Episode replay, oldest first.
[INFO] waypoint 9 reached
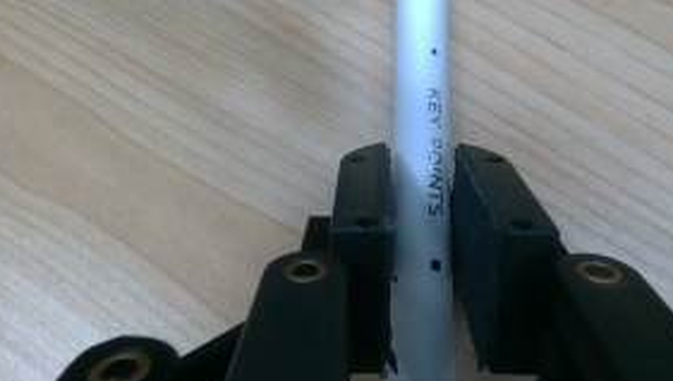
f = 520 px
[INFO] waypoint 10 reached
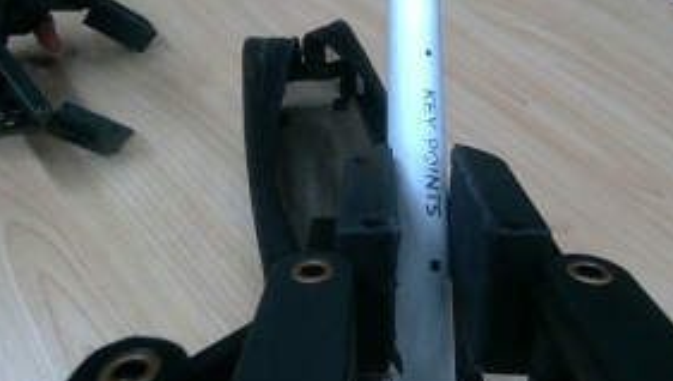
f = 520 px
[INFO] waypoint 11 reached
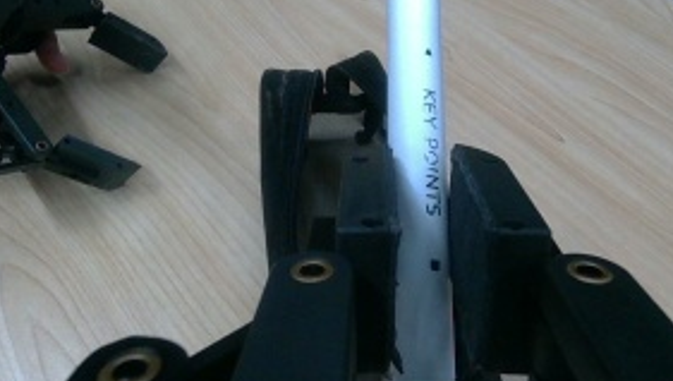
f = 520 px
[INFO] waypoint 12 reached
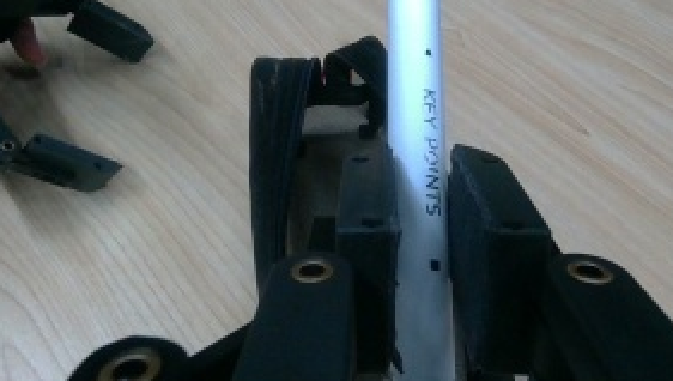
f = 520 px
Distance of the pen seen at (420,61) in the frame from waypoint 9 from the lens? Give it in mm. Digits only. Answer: 104
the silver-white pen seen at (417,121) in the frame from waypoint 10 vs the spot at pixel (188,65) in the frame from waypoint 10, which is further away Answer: spot at pixel (188,65) in the frame from waypoint 10
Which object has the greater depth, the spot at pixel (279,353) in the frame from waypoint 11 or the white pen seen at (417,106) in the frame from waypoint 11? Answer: white pen seen at (417,106) in the frame from waypoint 11
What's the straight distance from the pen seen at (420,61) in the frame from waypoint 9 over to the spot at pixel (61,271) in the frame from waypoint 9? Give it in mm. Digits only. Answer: 87
